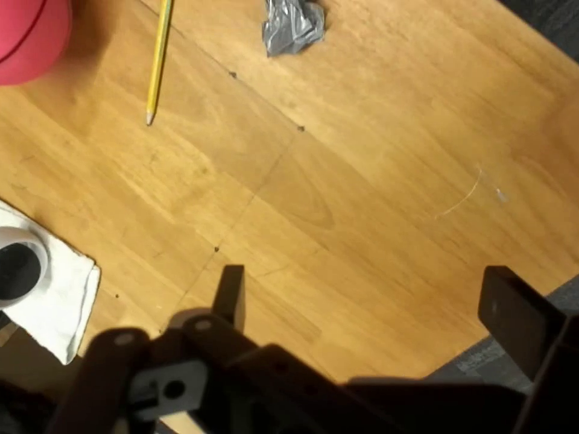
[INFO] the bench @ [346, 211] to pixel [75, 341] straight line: 424 mm
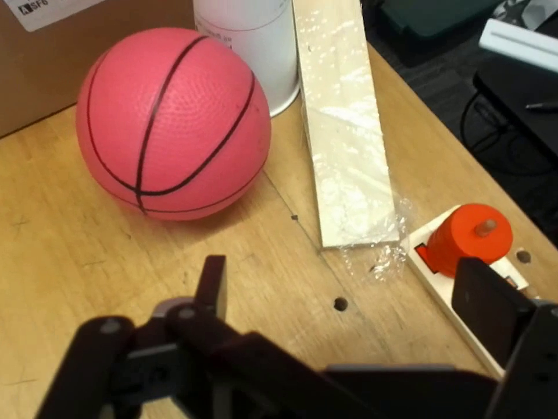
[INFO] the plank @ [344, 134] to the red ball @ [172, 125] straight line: 142 mm
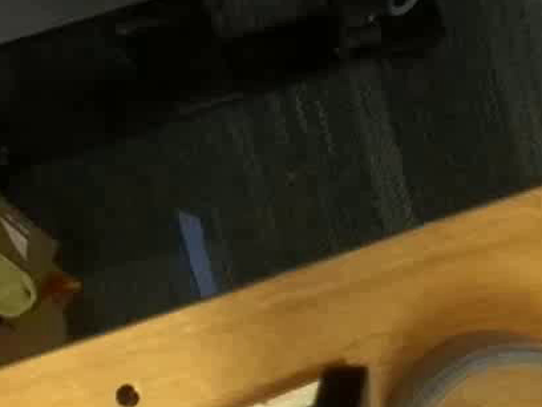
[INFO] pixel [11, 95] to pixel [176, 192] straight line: 225 mm
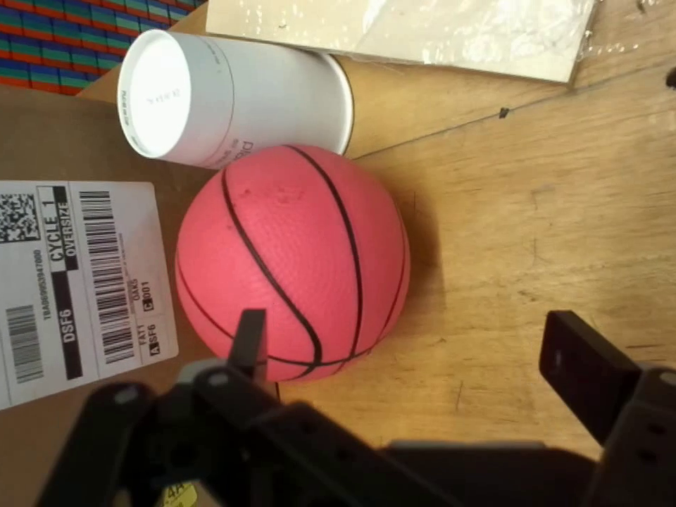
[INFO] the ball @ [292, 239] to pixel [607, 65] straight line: 154 mm
